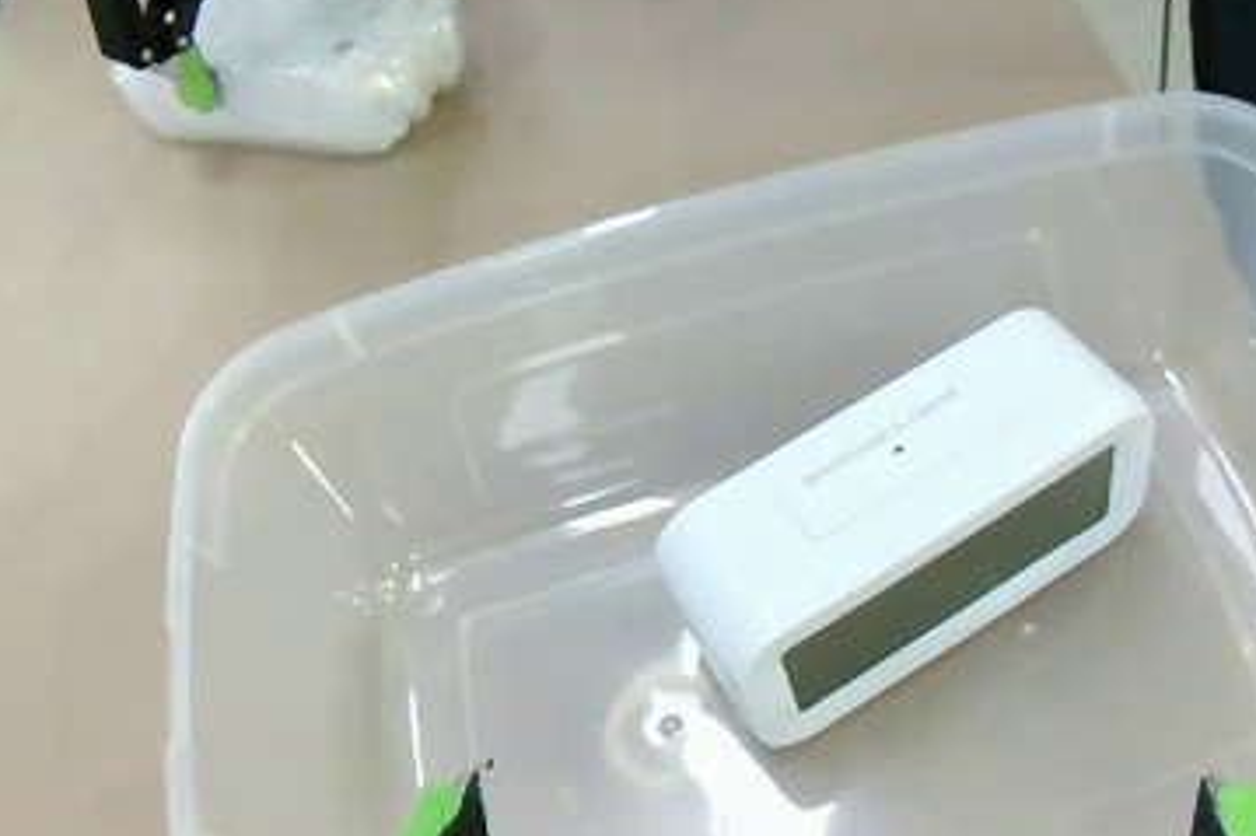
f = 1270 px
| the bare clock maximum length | 0.13 metres |
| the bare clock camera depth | 0.32 metres |
